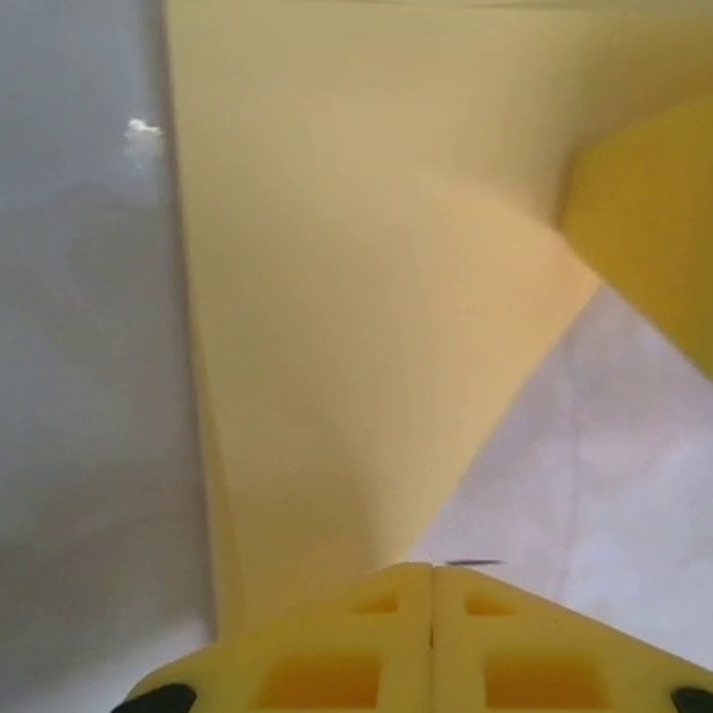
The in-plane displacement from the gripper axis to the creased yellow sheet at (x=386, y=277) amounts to 0.2 inches to the left and 1.3 inches up.
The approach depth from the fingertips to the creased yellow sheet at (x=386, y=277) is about 0.9 inches.
